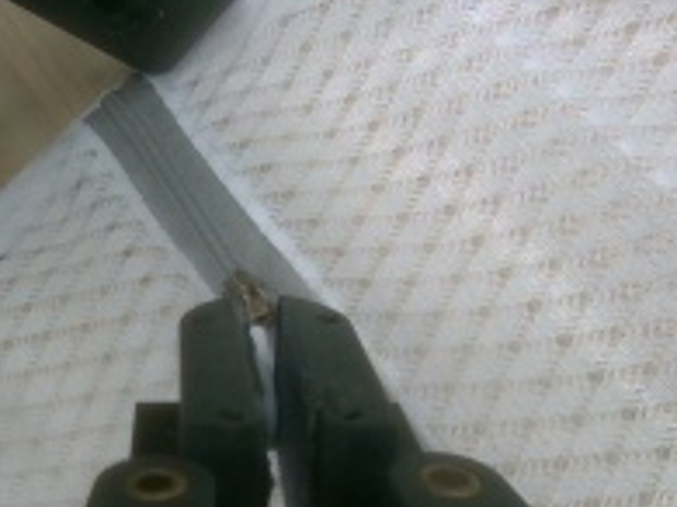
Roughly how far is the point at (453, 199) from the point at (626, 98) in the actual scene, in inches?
Roughly 1.2 in.

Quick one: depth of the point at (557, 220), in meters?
0.134 m or so.

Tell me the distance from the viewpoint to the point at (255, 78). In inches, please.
Somewhere near 5.8 in.

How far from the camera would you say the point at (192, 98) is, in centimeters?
Estimated at 14.8 cm.

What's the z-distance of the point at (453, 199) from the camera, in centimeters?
About 13.8 cm from the camera.

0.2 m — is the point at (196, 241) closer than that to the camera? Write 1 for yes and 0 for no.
1

